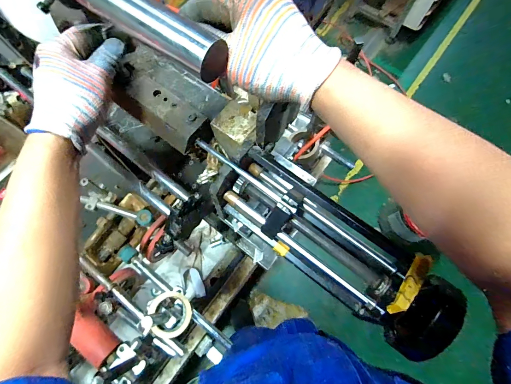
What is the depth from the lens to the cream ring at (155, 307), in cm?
69.8
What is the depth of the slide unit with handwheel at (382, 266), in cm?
35.5
